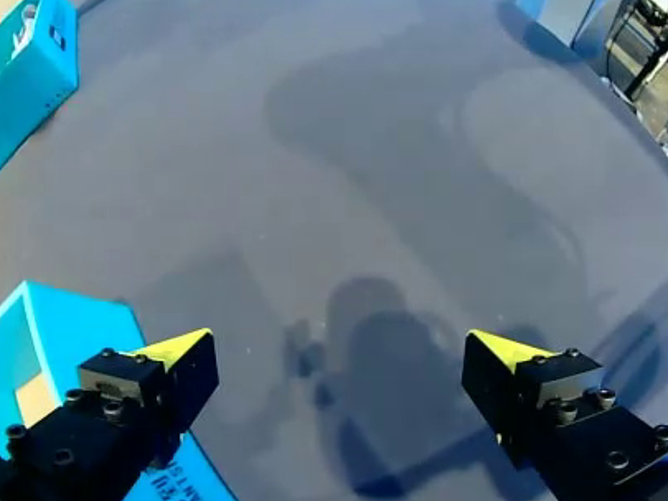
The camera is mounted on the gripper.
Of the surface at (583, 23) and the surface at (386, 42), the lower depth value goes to the surface at (386, 42).
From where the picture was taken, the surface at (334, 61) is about 0.369 meters away.
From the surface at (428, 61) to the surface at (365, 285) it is 0.269 meters.
